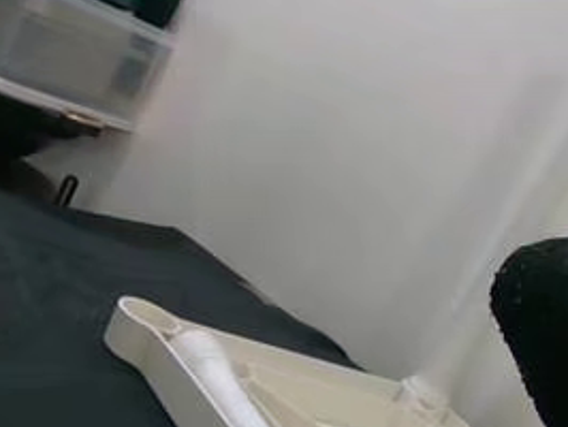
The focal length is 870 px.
> Give me the range from the camera to the surface at (x=39, y=144).
[A] 262.6 cm [B] 176.0 cm [C] 118.0 cm [D] 79.1 cm
[C] 118.0 cm
> How far is the surface at (x=543, y=410) from me, looking through this camera?
[A] 10.0 cm [B] 46.4 cm [C] 100.1 cm [D] 21.5 cm
[A] 10.0 cm
> What is the depth value of the surface at (x=65, y=41)?
[A] 51.8 cm [B] 110.3 cm
[B] 110.3 cm
